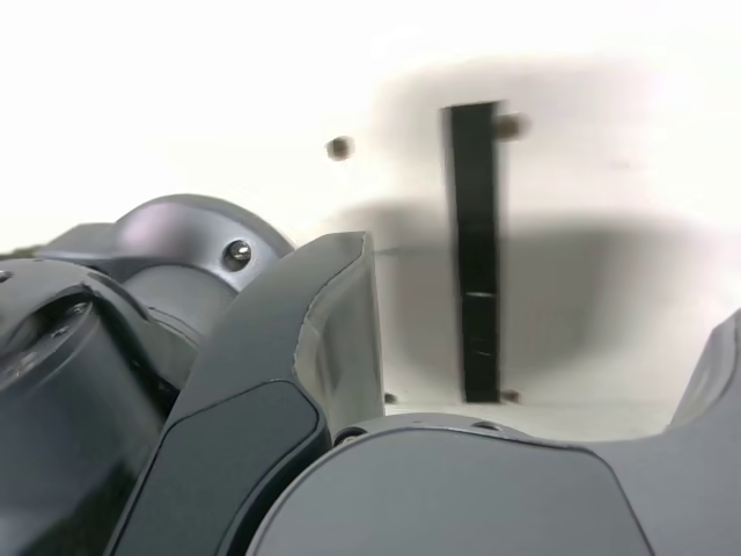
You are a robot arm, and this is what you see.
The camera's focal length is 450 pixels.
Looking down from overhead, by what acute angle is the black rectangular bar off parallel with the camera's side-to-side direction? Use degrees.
81
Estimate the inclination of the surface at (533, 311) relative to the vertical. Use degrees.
90
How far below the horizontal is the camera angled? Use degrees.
58
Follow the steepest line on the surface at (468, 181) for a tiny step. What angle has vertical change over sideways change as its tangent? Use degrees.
1
